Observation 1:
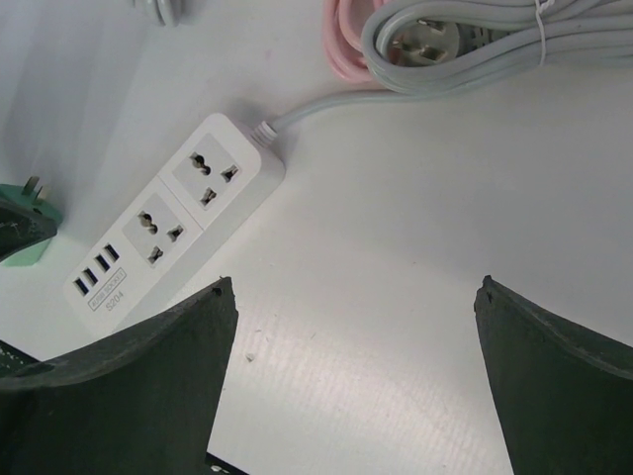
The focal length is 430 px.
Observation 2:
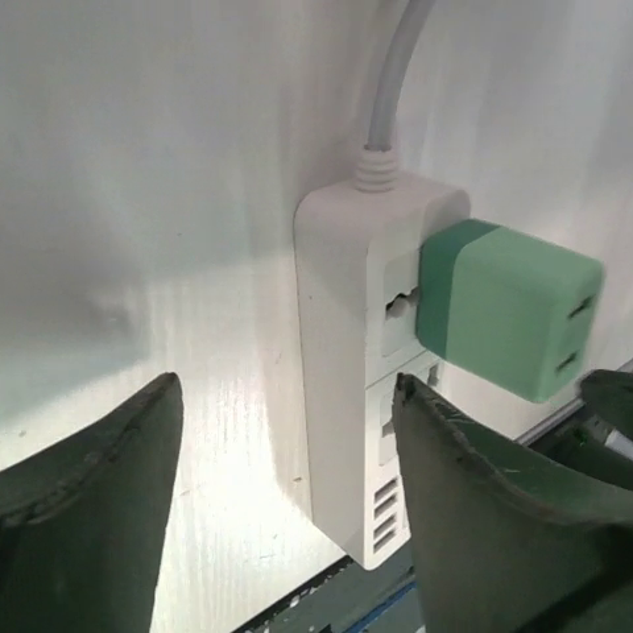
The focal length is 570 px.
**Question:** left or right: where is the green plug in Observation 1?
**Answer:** left

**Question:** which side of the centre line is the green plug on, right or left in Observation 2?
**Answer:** right

